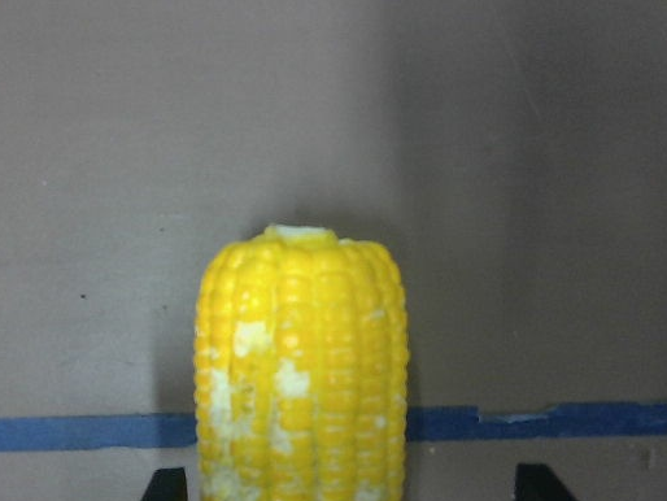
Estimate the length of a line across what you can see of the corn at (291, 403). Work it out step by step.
Actual span ≈ 4.8 cm
Endpoints: (196, 403), (405, 403)
Span in pixels = 405 − 196 = 209 px
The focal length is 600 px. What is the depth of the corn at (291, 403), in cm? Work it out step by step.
Distance from the camera = focal length × actual span ÷ span in pixels = 600 × 4.8 ÷ 209 = 13.8 cm
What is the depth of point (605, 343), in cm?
17.0
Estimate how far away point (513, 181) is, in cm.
16.7
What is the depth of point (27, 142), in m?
0.169
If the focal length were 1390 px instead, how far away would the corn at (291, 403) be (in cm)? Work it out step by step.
Distance from the camera = focal length × actual span ÷ span in pixels = 1390 × 4.8 ÷ 209 = 31.9 cm
